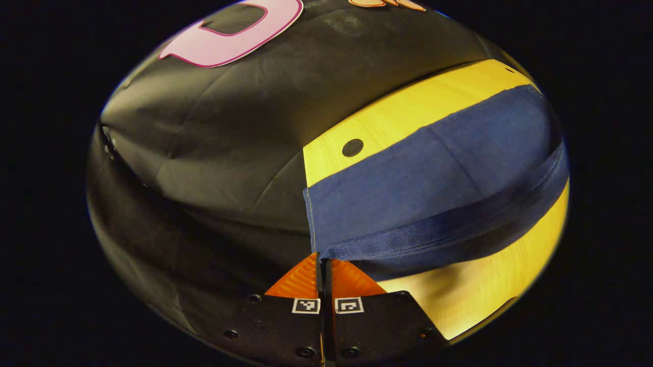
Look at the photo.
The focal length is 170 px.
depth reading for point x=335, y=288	8cm
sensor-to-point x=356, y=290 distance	8cm
